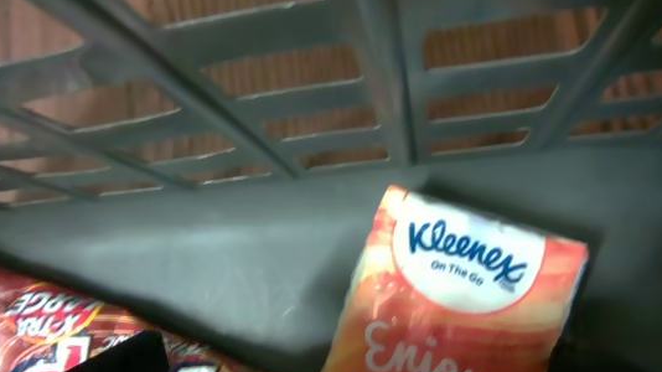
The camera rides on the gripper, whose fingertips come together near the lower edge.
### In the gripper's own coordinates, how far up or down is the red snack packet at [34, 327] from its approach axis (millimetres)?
The TCP, moving up or down in the gripper's own frame to center on the red snack packet at [34, 327], needs to go 20 mm down.

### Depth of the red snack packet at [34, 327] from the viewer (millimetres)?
The distance between the lens and the red snack packet at [34, 327] is 132 mm.

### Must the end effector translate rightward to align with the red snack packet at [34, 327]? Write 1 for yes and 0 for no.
0

